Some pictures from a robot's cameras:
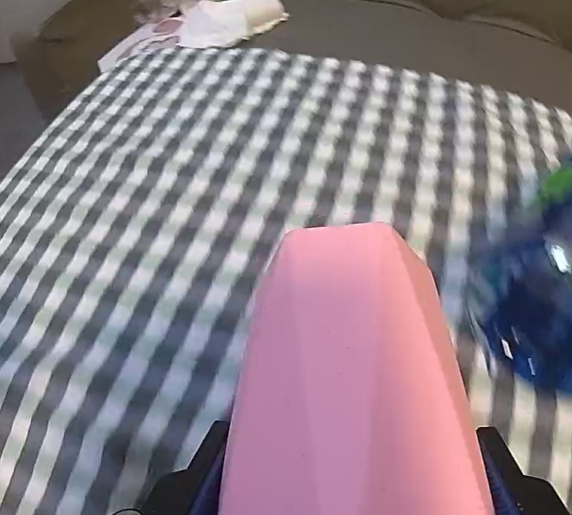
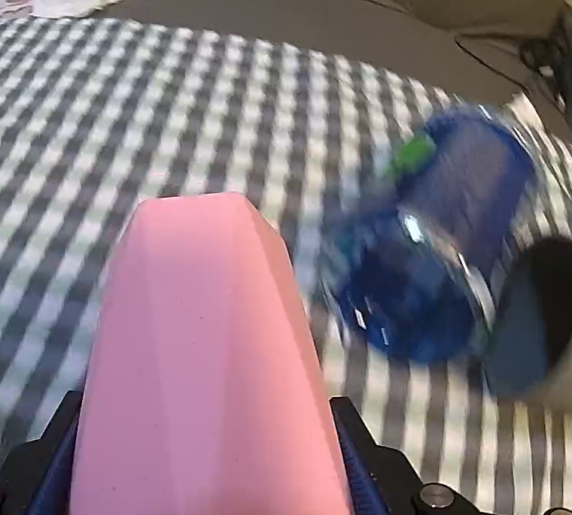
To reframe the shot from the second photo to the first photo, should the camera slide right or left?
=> left
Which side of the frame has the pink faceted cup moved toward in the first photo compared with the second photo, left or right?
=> right
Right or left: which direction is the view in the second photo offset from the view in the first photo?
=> right
